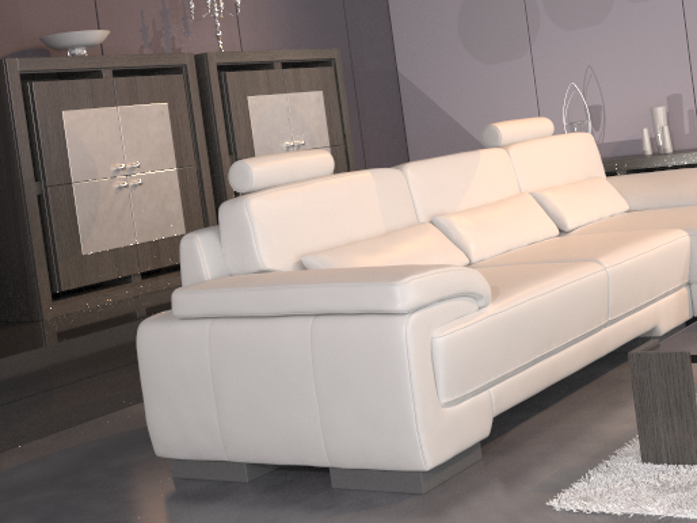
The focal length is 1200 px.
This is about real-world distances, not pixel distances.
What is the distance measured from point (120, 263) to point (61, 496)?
2001 mm

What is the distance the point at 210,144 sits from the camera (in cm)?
592

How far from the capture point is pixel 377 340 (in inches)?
115

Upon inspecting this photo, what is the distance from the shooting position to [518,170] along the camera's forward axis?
4700 mm

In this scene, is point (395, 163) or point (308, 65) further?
point (395, 163)

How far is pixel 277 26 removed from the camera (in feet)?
22.6

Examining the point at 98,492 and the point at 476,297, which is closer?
the point at 476,297

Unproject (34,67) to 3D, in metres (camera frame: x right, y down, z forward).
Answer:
(-1.29, -0.81, 5.03)

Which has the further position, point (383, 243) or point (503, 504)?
point (383, 243)

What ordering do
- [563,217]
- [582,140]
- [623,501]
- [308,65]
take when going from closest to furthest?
[623,501], [563,217], [582,140], [308,65]

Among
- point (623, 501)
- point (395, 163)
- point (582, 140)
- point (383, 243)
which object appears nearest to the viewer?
point (623, 501)

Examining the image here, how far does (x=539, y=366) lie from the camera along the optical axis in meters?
3.38

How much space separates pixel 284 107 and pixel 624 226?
2326mm

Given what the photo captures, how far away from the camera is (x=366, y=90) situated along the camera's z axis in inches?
297

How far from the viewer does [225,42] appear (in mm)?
6531

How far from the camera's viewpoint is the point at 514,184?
15.2 ft

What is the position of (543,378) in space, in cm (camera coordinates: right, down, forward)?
(55, 33, 339)

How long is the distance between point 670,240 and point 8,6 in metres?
3.12

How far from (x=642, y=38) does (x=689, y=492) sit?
461cm

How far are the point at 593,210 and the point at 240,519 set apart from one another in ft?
7.62

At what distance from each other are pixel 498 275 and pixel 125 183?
88.9 inches

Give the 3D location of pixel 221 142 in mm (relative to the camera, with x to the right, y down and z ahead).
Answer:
(-615, -581, 5897)

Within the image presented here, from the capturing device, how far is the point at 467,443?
3.06 metres
